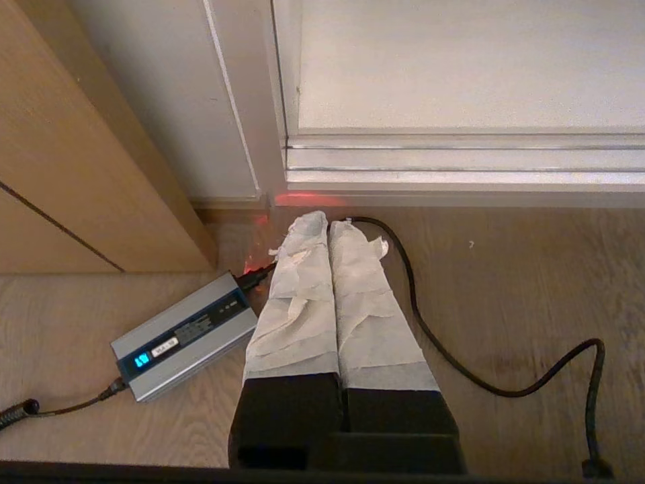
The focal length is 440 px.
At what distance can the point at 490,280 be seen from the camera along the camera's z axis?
0.754 meters

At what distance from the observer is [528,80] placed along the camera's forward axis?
806 mm

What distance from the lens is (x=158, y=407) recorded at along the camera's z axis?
0.668m

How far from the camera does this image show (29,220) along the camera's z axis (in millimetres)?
517

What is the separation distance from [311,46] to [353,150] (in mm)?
234

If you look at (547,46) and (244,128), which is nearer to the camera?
(244,128)

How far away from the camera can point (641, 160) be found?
762mm

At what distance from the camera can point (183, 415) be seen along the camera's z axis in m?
0.665

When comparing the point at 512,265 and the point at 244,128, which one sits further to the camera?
the point at 512,265

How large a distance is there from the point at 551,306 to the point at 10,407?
89.6 centimetres

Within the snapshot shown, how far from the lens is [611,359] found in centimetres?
71.4

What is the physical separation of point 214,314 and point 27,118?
0.401 m

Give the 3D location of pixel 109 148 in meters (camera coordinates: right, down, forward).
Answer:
(-0.194, -0.085, 0.381)

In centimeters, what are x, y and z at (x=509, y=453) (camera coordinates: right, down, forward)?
(27.1, 30.9, 66.1)

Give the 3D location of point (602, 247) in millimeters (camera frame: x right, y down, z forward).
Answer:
(468, 10, 780)

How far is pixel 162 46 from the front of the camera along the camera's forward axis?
0.421m

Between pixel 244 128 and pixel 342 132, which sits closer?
pixel 244 128

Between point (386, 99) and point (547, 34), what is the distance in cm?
33.1

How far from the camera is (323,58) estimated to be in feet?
2.678

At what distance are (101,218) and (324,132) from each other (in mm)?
403

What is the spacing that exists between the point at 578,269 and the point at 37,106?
79.6cm
